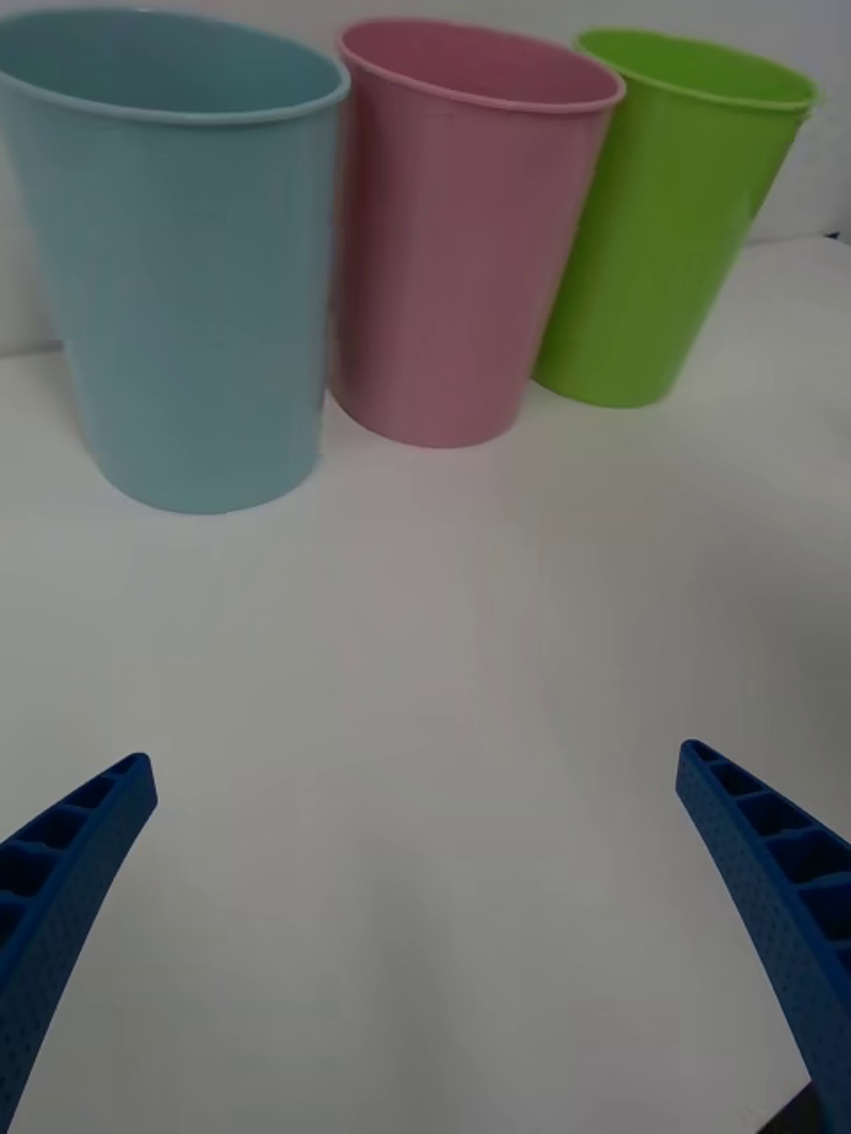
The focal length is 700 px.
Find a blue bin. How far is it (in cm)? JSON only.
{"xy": [178, 266], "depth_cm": 31.9}
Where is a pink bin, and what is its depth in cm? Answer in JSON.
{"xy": [461, 231], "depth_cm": 39.4}
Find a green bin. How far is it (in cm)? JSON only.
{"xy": [665, 213], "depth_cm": 46.1}
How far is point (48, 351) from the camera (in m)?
0.526
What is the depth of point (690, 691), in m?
0.391
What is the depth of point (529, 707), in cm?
37.1
